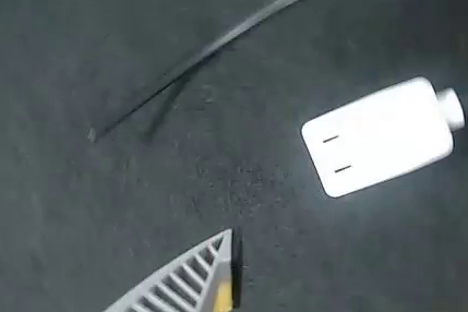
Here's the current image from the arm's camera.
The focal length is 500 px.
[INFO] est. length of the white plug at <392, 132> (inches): 2.2
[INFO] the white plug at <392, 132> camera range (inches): 6.9
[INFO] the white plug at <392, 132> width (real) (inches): 1.2
